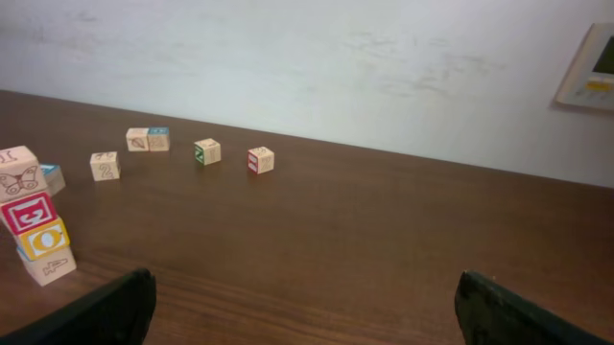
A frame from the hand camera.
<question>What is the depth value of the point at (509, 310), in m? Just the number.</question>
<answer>0.071</answer>
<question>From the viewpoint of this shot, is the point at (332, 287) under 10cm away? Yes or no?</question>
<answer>no</answer>
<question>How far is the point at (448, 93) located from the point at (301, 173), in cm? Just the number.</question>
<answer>30.7</answer>
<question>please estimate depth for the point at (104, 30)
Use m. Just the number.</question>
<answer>0.606</answer>
